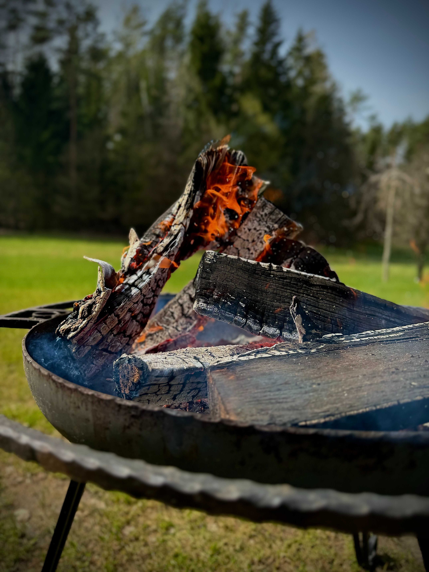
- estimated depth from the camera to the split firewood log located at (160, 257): 59.4 cm.
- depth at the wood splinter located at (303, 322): 53.0 cm.
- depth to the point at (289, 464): 38.0 cm.
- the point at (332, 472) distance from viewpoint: 38.0 cm.
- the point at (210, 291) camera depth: 55.0 cm.
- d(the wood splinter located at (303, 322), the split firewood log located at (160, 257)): 17.8 cm.
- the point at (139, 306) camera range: 57.9 cm.
